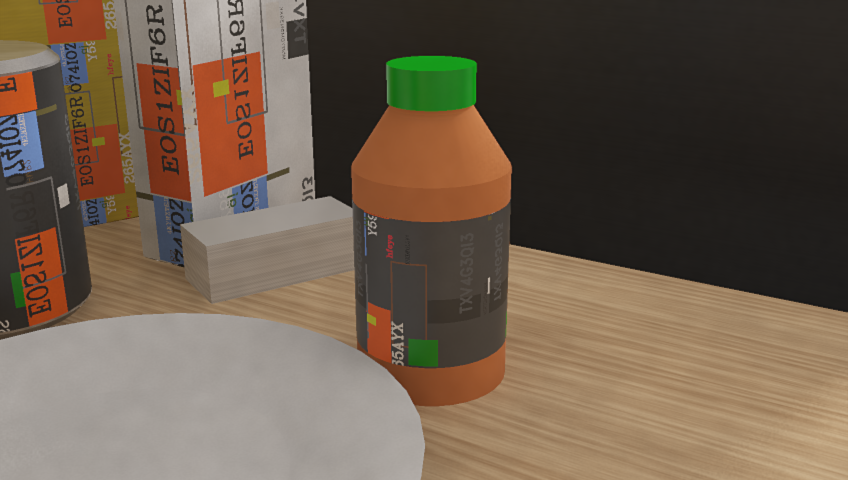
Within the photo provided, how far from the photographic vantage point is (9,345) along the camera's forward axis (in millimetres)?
336

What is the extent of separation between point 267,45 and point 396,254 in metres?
0.189

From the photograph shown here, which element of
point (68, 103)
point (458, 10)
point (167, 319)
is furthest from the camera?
point (458, 10)

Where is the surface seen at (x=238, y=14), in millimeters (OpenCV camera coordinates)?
(-86, -105, 429)

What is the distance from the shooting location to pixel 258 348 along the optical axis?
1.109 feet

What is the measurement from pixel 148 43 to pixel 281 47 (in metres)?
0.073

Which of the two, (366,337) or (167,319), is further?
(167,319)

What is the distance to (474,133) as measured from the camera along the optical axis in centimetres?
30.4

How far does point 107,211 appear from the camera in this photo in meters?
0.501

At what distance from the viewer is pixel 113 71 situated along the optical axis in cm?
48.1

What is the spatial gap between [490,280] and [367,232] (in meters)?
0.045

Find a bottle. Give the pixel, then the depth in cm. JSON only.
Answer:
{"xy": [432, 236], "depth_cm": 30.0}

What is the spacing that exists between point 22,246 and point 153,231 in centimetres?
8.9

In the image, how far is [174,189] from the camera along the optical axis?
42.8 centimetres

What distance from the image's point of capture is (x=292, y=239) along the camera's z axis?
416mm

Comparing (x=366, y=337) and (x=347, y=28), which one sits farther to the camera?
(x=347, y=28)

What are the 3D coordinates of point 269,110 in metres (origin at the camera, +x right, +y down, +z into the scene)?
(-0.077, -0.065, 0.460)

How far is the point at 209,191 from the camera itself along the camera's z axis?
0.434 metres
